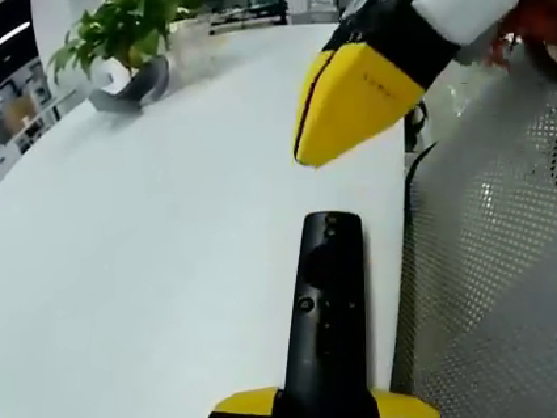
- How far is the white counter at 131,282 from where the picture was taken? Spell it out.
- eighteen centimetres
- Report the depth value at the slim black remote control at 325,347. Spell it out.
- eleven centimetres
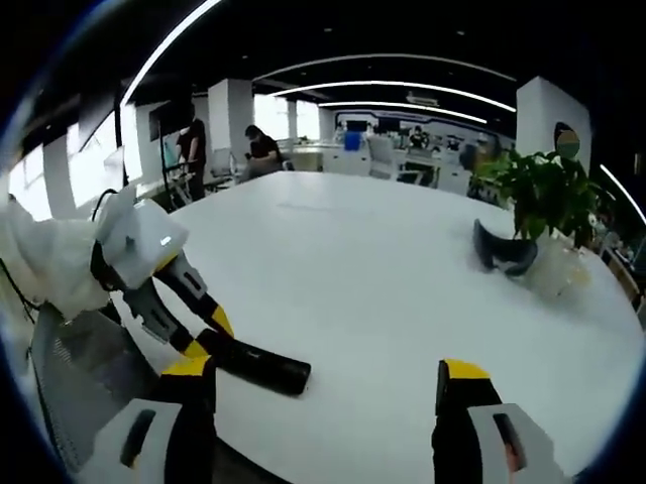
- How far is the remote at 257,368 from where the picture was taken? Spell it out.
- twenty centimetres
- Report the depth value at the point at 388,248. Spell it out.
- forty-four centimetres
